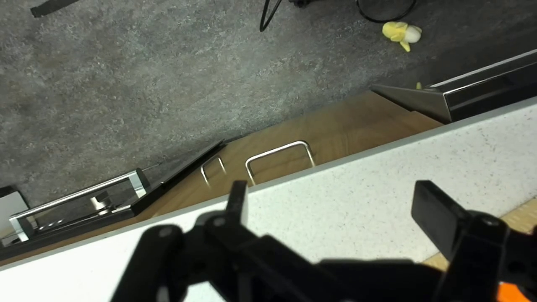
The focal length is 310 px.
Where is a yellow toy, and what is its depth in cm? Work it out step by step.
Position in the image: (401, 32)
Edge pixels: (388, 22), (416, 41)
Span in the image = sqrt((416 - 388)^2 + (41 - 22)^2) = 34 px
Actual span ≈ 11.6 cm
Distance from the camera = focal length * actual span / span in the image = 310 * 11.6 / 34 = 105.8 cm
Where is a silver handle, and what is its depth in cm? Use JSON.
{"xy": [301, 143], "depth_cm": 46.9}
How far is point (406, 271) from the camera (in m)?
0.092
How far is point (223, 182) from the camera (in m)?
0.557
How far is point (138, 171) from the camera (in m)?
0.750
